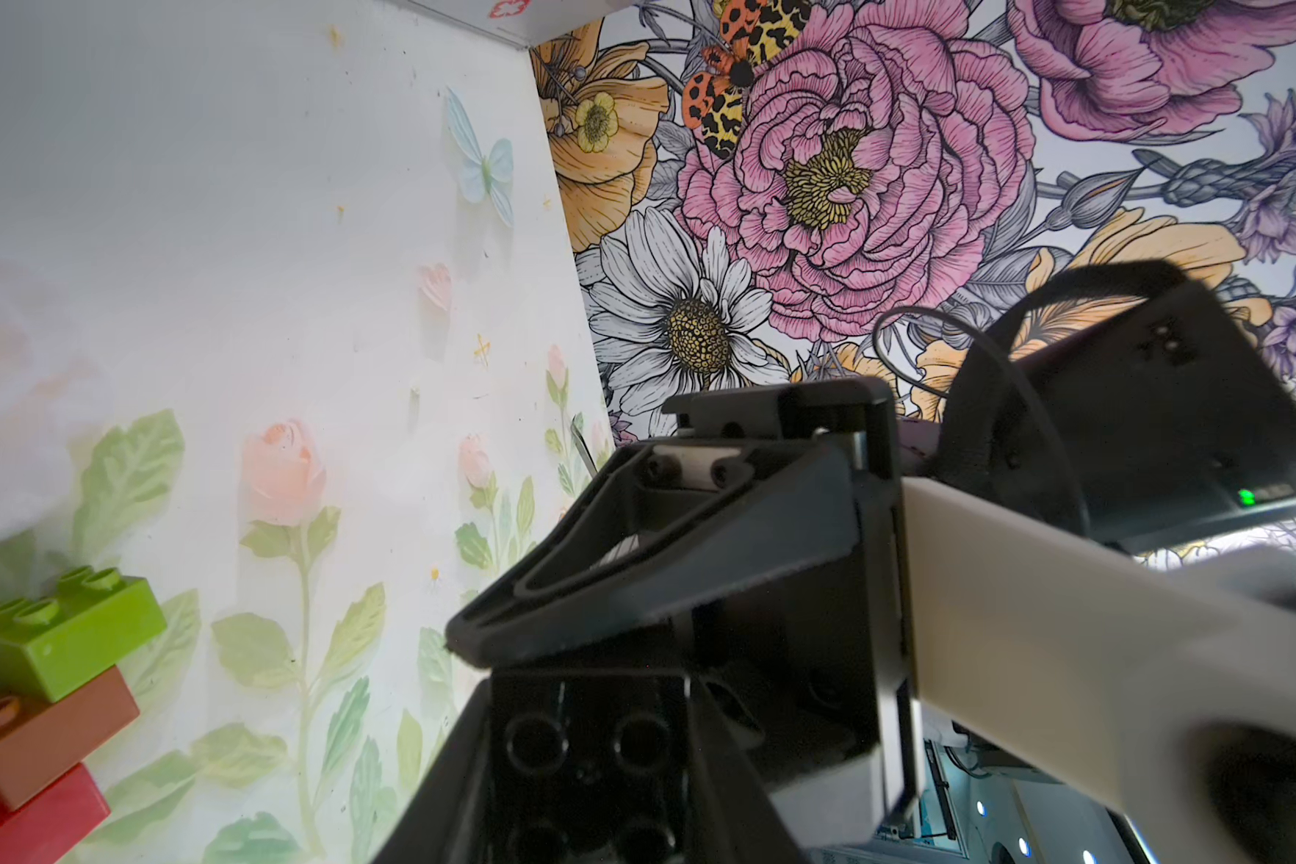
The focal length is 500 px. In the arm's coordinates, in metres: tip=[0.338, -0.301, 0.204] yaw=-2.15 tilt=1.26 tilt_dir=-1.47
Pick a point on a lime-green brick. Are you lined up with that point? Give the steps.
Lime-green brick: at (52, 641)
Spot straight below the gripper: (113, 633)
Gap right in the picture ≈ -0.015 m
Gap up in the picture ≈ 0.001 m
Picture right, in the arm's axes = (cos(yaw), sin(yaw)) = (cos(-2.15), sin(-2.15)) = (-0.547, -0.837)
Picture up, in the arm's axes = (-sin(yaw), cos(yaw)) = (0.837, -0.547)
Move = gap right × picture right + gap up × picture up = -0.015 × (-0.547, -0.837) + 0.001 × (0.837, -0.547) = (0.009, 0.012) m
Target = tip + move = (0.338, -0.301) + (0.009, 0.012) = (0.347, -0.289) m
Distance to move = √(0.009² + 0.012²) = 0.015 m
Lined up (within 0.02 m)? 0.015 < 0.02, so yes
